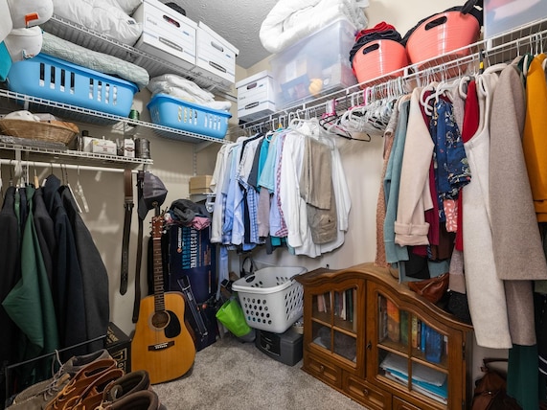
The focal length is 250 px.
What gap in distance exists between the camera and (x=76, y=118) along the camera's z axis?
5.57 feet

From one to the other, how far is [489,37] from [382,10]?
2.90ft

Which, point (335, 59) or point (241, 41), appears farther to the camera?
point (241, 41)

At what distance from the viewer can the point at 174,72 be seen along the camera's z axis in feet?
6.30

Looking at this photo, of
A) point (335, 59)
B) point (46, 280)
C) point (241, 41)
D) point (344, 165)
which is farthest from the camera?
point (241, 41)

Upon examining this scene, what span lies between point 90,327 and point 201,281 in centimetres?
78

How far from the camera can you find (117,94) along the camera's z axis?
1551 millimetres

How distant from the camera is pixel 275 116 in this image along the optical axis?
2.05 metres

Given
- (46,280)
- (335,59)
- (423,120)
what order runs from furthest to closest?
(335,59)
(46,280)
(423,120)

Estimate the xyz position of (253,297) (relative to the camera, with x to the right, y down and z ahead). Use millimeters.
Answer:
(-131, 624, 1725)

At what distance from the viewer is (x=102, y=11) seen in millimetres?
1441

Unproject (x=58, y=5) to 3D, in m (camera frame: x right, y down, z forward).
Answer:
(-1.07, -1.00, 1.33)

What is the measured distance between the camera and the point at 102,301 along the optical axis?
133 cm

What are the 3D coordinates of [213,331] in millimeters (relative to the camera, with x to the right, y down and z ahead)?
(-464, 989, 2005)

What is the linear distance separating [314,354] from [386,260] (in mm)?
900

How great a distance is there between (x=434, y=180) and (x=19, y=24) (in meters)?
1.59

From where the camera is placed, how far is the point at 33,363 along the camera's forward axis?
1.17 meters

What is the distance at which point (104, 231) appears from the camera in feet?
6.03

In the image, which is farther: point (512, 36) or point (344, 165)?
point (344, 165)

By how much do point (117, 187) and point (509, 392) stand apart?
2367 mm

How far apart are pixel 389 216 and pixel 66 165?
177cm

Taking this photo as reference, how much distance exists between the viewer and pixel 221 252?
81.5 inches

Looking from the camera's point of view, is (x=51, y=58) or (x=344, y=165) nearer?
(x=51, y=58)
